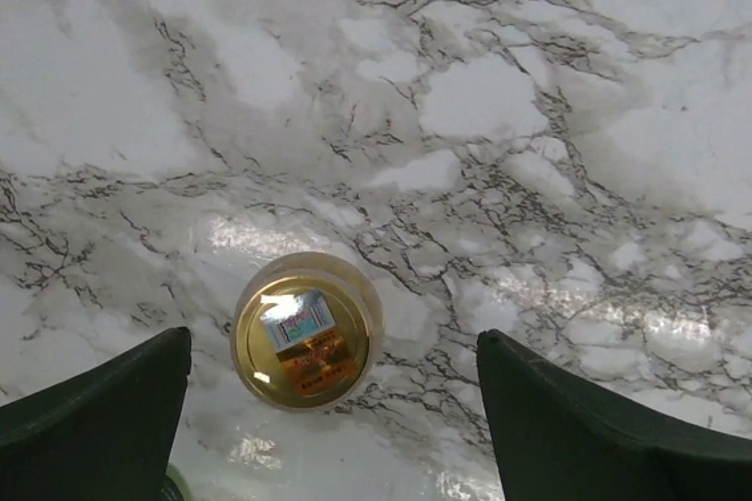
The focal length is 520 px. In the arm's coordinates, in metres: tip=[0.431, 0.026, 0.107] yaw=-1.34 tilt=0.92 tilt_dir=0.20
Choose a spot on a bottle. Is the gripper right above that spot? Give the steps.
Bottle: pixel (307, 323)
Where the gripper would land: (332, 342)
Error right in the image ~ -0.006 m
Error up in the image ~ 0.005 m
Image right, in the arm's axes = (cos(yaw), sin(yaw)) = (cos(-1.34), sin(-1.34)) = (0.229, -0.973)
Image up, in the arm's axes = (-sin(yaw), cos(yaw)) = (0.973, 0.229)
Move = error right * image right + error up * image up = -0.006 * (0.229, -0.973) + 0.005 * (0.973, 0.229) = (0.003, 0.007) m
Target = tip + move = (0.431, 0.026) + (0.003, 0.007) = (0.434, 0.033) m
Length of the move = sqrt(0.003**2 + 0.007**2) = 0.008 m
Lined up (within 0.02 m)? 0.008 < 0.02, so yes
